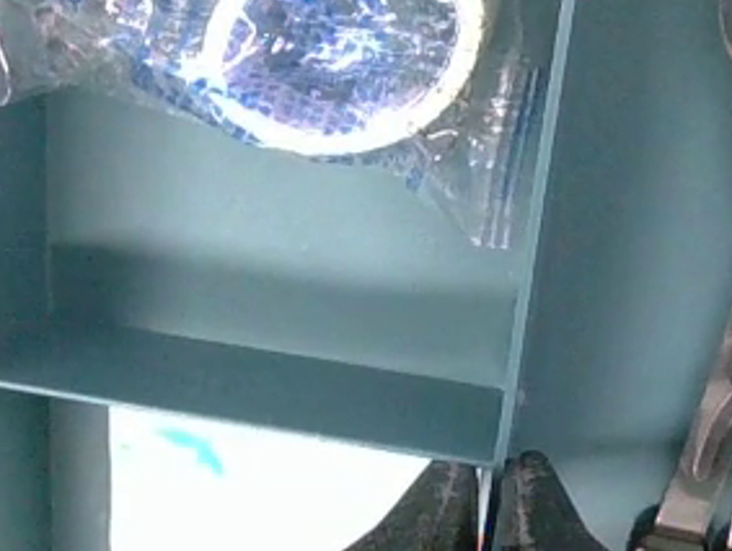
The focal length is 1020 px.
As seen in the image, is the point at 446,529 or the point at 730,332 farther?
the point at 730,332

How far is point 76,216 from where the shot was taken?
0.16 meters

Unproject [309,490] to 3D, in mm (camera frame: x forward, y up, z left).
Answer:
(160, -34, 9)

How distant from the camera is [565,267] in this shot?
147 mm

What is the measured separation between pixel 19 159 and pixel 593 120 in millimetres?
81

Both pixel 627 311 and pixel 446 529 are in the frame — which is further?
pixel 627 311

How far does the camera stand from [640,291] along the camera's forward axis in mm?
146

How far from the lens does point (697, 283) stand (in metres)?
0.14

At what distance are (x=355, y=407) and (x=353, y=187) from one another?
32mm

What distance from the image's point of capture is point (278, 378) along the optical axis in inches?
6.12

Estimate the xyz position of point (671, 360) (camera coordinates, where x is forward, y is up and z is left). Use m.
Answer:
(0.148, -0.013, -0.046)

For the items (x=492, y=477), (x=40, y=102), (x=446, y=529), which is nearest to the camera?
(x=446, y=529)

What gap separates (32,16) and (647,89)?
0.08 m

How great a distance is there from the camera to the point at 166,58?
0.13 meters

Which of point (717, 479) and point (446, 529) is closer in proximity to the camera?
point (446, 529)

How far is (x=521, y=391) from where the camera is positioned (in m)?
0.15

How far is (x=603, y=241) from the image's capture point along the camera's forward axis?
0.14 m

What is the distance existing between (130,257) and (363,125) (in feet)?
0.16

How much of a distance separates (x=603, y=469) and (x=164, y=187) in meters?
0.08

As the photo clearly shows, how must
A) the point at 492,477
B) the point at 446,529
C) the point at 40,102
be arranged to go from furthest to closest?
the point at 40,102 → the point at 492,477 → the point at 446,529

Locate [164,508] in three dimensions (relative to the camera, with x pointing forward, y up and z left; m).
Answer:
(0.164, -0.037, 0.031)

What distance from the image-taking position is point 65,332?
162 mm

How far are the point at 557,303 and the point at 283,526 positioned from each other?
0.183 feet
